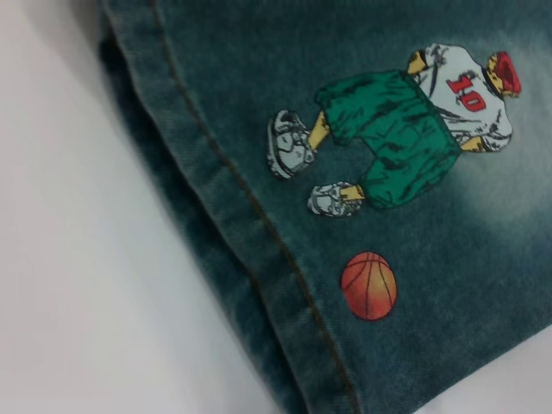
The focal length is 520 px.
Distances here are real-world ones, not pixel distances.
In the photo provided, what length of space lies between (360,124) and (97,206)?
0.114 metres

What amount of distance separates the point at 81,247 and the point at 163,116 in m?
0.053

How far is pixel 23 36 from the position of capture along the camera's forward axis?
0.171m

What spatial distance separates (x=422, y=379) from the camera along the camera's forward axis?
0.218 m

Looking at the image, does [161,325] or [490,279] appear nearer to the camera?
[161,325]

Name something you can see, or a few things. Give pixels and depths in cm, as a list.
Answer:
- hem (232,234): 18.9 cm

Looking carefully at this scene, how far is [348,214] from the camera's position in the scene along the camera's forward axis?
0.709 feet

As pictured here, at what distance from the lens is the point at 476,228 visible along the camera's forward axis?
0.805ft

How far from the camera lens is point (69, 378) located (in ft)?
0.523

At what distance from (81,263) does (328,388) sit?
0.318 feet

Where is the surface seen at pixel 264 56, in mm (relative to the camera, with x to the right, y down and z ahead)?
(-3, -62, 207)

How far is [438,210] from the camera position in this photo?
0.238m

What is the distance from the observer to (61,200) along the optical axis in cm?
16.7

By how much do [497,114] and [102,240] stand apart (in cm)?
20.2

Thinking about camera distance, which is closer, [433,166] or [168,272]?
[168,272]

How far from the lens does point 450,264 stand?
23.5cm

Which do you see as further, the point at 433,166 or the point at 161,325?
the point at 433,166

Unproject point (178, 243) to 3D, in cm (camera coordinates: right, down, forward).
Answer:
(-3.2, 1.1, 18.3)
